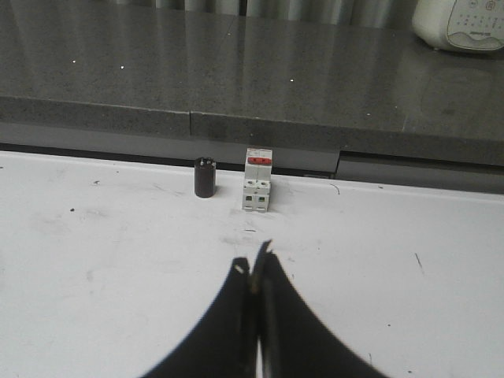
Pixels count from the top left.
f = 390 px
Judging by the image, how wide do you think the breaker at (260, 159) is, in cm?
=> 3.5 cm, roughly.
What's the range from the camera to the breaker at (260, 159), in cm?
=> I'd estimate 50.7 cm.
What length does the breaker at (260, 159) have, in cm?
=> It's 8.4 cm long.
